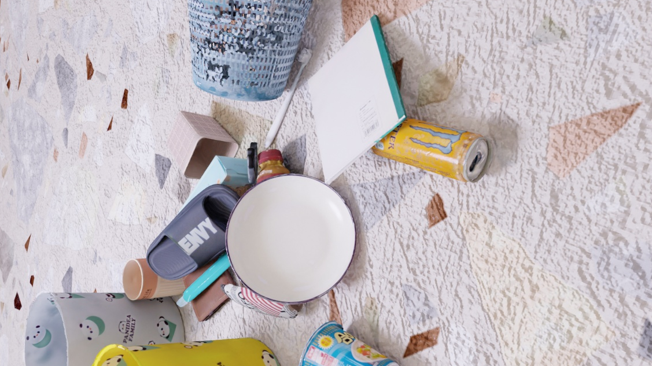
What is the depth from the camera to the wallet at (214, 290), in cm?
100.9
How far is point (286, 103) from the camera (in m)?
0.871
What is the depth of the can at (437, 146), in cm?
65.8
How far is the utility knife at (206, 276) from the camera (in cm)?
97.6
